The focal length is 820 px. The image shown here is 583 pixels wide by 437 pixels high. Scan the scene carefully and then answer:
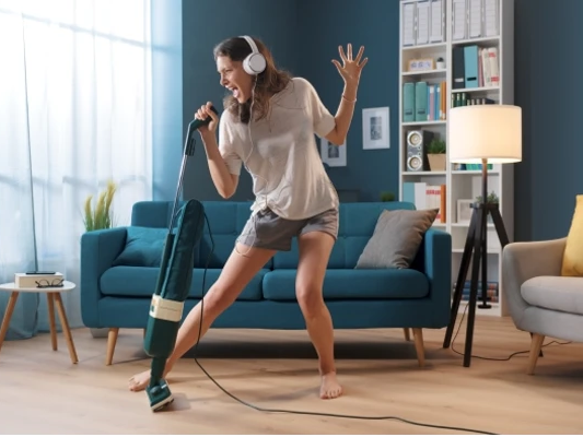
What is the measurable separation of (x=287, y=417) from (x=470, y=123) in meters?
1.78

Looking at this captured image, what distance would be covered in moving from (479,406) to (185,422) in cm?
104

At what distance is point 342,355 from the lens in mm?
4004

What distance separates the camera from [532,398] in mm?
3084

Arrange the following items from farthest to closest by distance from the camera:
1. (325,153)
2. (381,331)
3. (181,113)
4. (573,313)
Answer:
(325,153), (181,113), (381,331), (573,313)

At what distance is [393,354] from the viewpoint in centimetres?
405

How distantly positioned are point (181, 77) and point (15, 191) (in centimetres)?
155

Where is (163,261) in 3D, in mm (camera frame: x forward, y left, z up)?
(2774, 434, -146)

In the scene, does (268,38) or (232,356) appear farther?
(268,38)

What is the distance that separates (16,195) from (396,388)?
2.54m

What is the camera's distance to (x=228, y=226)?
4.39 meters

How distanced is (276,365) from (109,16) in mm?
2738

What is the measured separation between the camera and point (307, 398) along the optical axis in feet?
10.1

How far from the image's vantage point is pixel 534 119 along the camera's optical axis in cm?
570

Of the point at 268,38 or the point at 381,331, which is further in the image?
the point at 268,38

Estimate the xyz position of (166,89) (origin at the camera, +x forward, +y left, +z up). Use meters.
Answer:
(5.71, 0.87, 0.90)

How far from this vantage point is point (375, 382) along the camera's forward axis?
3.35m

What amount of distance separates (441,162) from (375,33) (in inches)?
49.9

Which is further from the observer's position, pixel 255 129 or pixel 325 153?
pixel 325 153

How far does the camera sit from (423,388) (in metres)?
3.25

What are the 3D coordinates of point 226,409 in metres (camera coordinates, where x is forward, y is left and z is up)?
(2.90, 0.23, -0.68)

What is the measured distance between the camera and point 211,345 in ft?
14.1

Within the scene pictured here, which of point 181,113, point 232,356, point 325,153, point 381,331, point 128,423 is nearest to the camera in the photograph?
point 128,423
